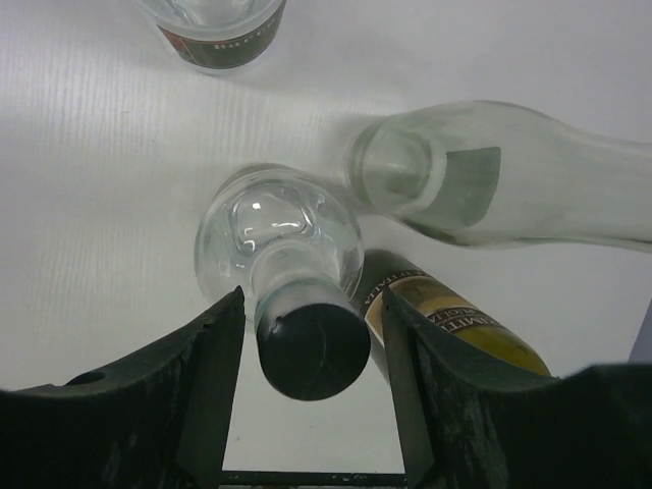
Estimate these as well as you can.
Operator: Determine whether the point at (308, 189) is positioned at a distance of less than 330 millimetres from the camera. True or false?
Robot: true
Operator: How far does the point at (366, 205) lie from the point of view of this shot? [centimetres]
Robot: Its depth is about 35.4 centimetres.
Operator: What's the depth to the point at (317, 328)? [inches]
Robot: It's roughly 4.4 inches from the lens.
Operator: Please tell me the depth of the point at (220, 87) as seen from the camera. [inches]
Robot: Maybe 12.2 inches.
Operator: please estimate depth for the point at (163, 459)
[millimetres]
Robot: Estimated at 76 millimetres.
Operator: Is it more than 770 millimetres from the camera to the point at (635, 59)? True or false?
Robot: false
